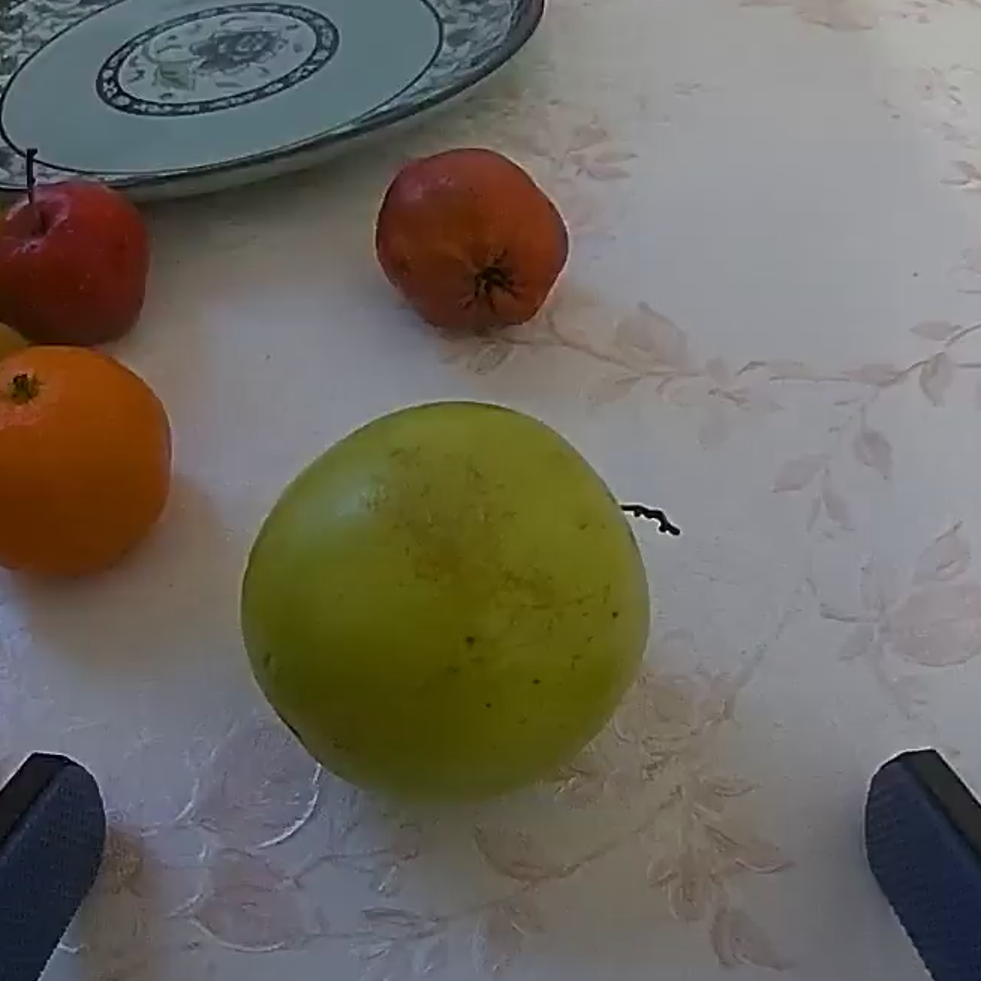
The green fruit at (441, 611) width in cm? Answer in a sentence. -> Width-wise, the green fruit at (441, 611) comes in at 4.3 centimetres.
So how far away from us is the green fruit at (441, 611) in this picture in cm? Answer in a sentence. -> In camera coordinates, the green fruit at (441, 611) has a depth of 8.9 centimetres.
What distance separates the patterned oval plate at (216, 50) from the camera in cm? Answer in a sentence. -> The patterned oval plate at (216, 50) has a depth from the camera of 22.6 centimetres.
